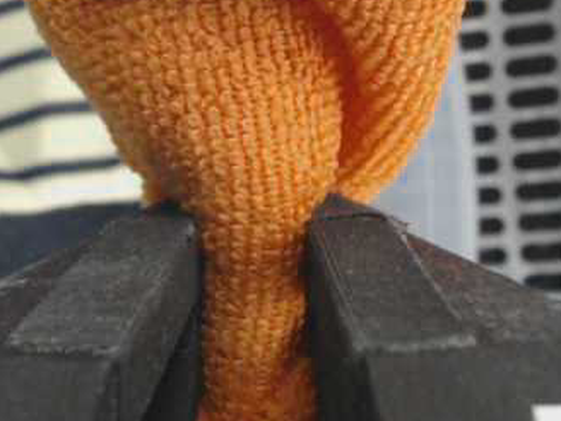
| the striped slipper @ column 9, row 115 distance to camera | 379mm |
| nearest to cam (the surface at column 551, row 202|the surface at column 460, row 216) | the surface at column 460, row 216 |
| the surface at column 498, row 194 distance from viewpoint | 502mm |
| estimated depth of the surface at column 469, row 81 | 496mm |
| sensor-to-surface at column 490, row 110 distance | 493mm |
